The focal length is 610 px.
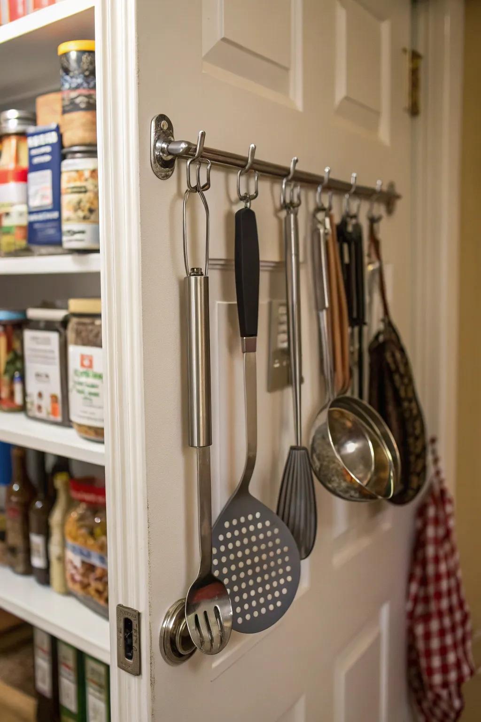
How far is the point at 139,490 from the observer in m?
0.68

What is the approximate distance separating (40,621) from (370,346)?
70 cm

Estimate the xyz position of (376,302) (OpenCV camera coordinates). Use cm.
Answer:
(26, -11, 115)

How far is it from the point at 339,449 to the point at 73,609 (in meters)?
0.47

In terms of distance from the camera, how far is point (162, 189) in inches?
26.4

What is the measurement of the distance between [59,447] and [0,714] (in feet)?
1.77

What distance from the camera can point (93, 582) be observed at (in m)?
0.90

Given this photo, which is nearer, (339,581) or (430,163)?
(339,581)

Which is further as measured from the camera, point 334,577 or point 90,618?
point 334,577

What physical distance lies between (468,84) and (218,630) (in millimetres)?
1213

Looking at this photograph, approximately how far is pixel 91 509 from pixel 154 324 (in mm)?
402

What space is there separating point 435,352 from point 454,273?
18cm

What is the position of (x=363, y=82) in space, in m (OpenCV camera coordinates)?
(0.21, -0.48, 1.05)

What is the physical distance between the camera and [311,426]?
3.10 feet

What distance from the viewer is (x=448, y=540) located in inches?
50.1

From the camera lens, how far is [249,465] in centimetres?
77

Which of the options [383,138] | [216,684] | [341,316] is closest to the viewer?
[216,684]

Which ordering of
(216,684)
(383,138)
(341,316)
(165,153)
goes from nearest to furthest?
(165,153) < (216,684) < (341,316) < (383,138)

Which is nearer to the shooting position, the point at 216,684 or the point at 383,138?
the point at 216,684

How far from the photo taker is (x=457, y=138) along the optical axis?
1280mm

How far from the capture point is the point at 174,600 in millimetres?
715

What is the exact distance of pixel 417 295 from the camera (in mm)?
1306

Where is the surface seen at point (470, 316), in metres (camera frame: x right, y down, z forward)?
(0.52, -0.10, 1.38)
